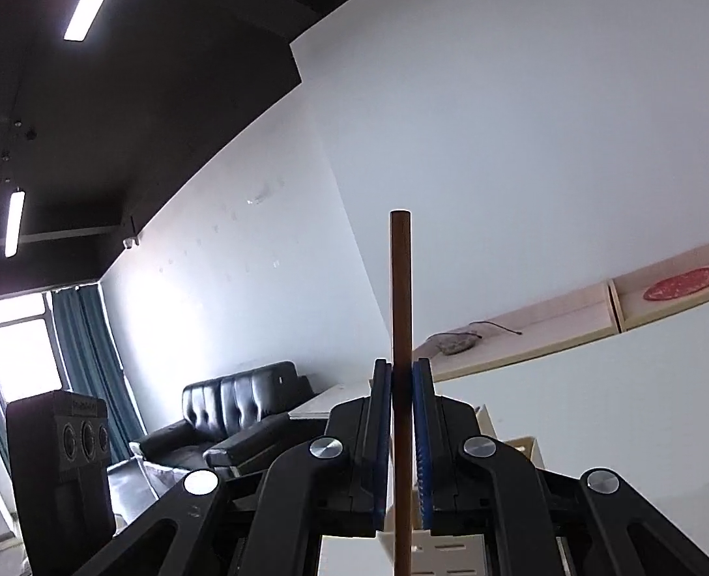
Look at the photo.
In this photo, of the spot at pixel column 645, row 124 and the spot at pixel column 266, row 310, the more distant one is the spot at pixel column 266, row 310.
From the viewpoint of this photo, the spot at pixel column 255, row 571 is 0.05 m away.
Measured from the camera, the spot at pixel column 82, row 273 is 4.48 m away.
Measured in 3D, the distance from the spot at pixel column 82, row 273 to the spot at pixel column 645, row 124 is 5.85 m.
The distance of the spot at pixel column 255, row 571 from the spot at pixel column 227, row 141 is about 3.13 m.
